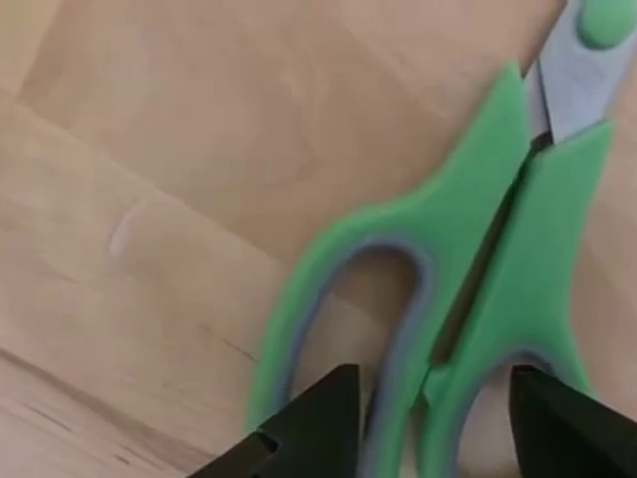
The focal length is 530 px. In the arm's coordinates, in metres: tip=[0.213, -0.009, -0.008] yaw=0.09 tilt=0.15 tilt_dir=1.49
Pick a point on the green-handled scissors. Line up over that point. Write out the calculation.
Green-handled scissors: pixel (551, 104)
Where the gripper would land: (443, 383)
Gap right in the picture ≈ 0.020 m
Gap up in the picture ≈ 0.055 m
Picture right, in the arm's axes = (cos(yaw), sin(yaw)) = (cos(0.09), sin(0.09)) = (0.996, 0.090)
Picture up, in the arm's axes = (-sin(yaw), cos(yaw)) = (-0.090, 0.996)
Move = gap right × picture right + gap up × picture up = 0.020 × (0.996, 0.090) + 0.055 × (-0.090, 0.996) = (0.015, 0.057) m
Goal = tip + move = (0.213, -0.009) + (0.015, 0.057) = (0.228, 0.048) m
Distance to move = √(0.015² + 0.057²) = 0.059 m
Lined up before the move (within 0.02 m)? 0.059 ≥ 0.02, so no
